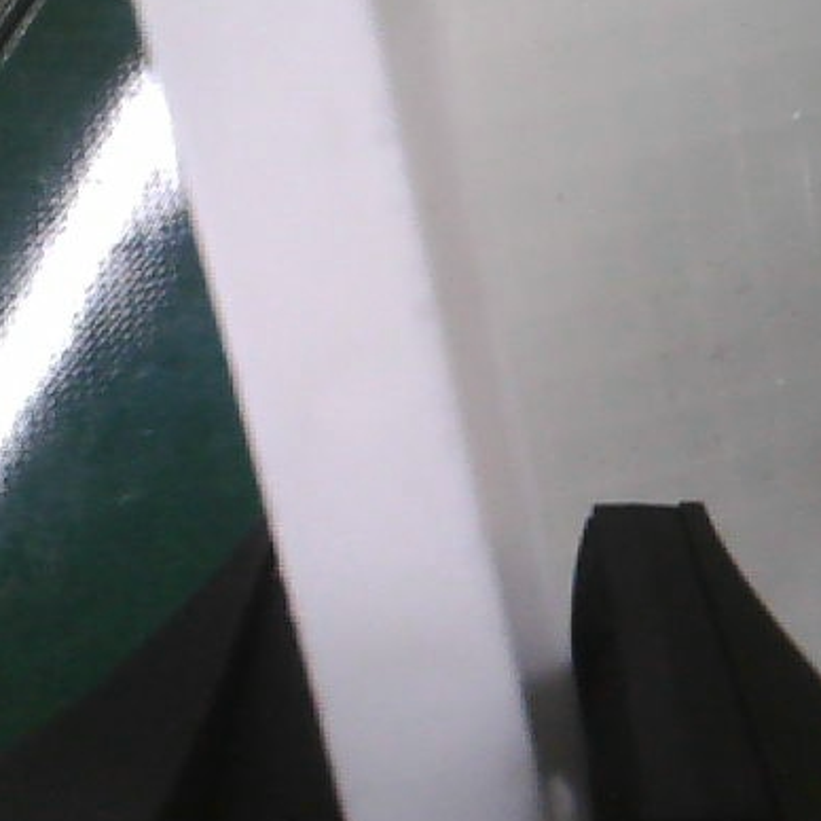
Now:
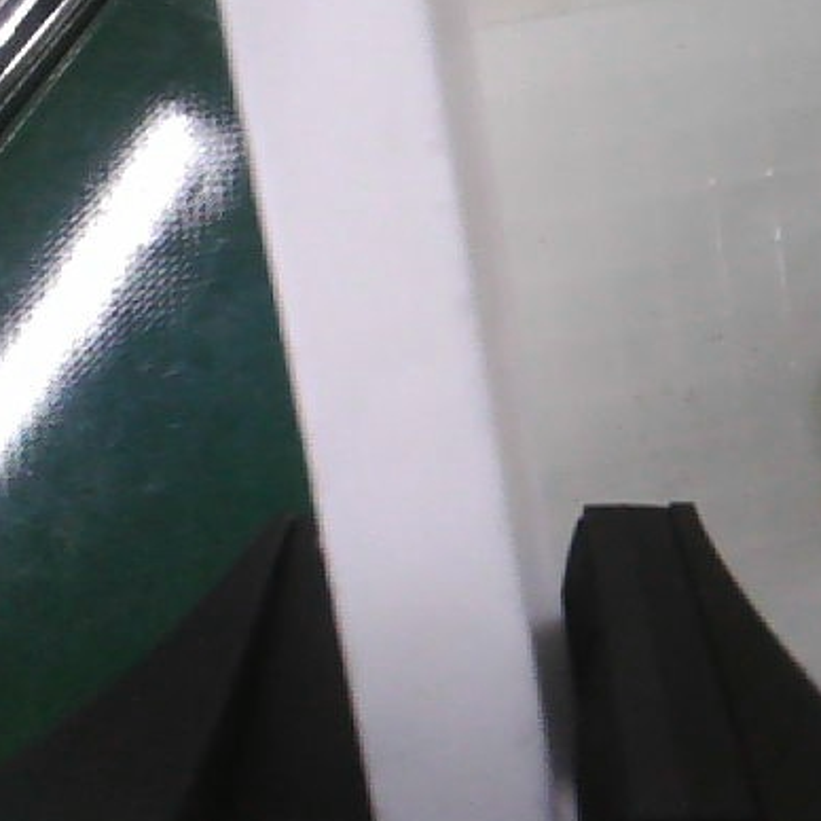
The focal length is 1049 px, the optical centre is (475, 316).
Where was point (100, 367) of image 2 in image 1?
[66, 373]
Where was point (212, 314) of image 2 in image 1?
[181, 310]
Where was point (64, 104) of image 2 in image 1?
[11, 93]
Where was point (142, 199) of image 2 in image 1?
[100, 192]
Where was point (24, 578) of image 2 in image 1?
[2, 599]
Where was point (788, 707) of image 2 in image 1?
on the gripper
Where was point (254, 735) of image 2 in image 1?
on the gripper
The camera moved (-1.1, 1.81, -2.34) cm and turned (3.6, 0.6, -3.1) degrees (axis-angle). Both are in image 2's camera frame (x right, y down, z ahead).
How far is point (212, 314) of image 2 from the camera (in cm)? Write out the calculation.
In image 1: (181, 310)
Lens distortion: small
With the camera's turn undone = (181, 310) rotated by (-3.6, -0.6, 3.1) degrees = (168, 360)
Disparity in y = 360 - 314 = 46 px
Pixels from centre = 360 - 316 = 44 px
Depth = (focal length × move down - pixels from centre × move ahead) / disparity = (1049 × 1.81 - 44 × (-2.34)) / 46 = (1898.69 - (-102.96)) / 46 = 2001.65 / 46 = 43.5 cm
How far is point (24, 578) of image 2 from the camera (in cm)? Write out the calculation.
In image 1: (2, 599)
Lens distortion: small
With the camera's turn undone = (2, 599) rotated by (-3.6, -0.6, 3.1) degrees = (-37, 645)
Disparity in y = 645 - 578 = 67 px
Pixels from centre = 645 - 316 = 329 px
Depth = (focal length × move down - pixels from centre × move ahead) / disparity = (1049 × 1.81 - 329 × (-2.34)) / 67 = (1898.69 - (-769.86)) / 67 = 2668.55 / 67 = 39.8 cm
